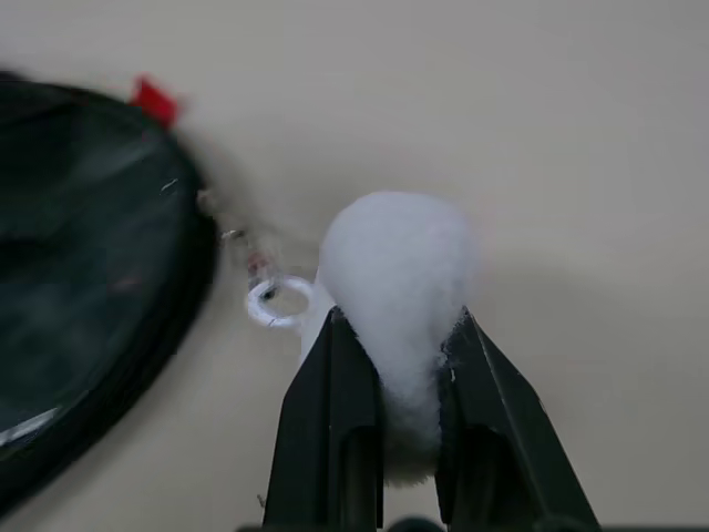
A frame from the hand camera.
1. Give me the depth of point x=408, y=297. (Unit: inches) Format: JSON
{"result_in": 2.6}
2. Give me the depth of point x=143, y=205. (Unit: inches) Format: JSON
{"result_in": 6.9}
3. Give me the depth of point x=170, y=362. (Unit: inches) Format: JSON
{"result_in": 6.2}
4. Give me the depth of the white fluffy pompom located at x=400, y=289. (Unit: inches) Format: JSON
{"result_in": 2.7}
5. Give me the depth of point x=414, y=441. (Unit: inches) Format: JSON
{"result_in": 2.6}
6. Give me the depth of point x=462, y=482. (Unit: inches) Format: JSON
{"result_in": 2.4}
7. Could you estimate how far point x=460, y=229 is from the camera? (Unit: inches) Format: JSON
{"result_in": 2.9}
